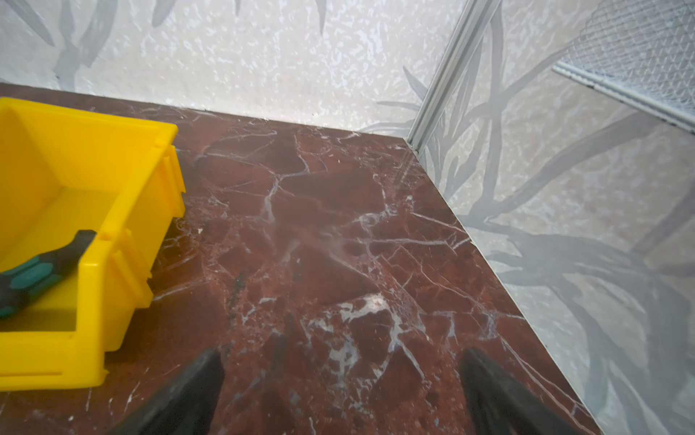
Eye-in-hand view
Input: how much do we shift the wrist sideways to center the fingers on the yellow bin at pixel (90, 171)
Roughly is fine.
Output: 24 cm to the left, more or less.
Input: Along the gripper's pointing direction, would the yellow bin at pixel (90, 171) lie beyond a 7 cm advance? Reply YES or NO.
Output: YES
Input: Which way, up or down in the wrist camera picture, should the jaws move so they point straight at the yellow bin at pixel (90, 171)?
Output: Shift up, then it points at the yellow bin at pixel (90, 171).
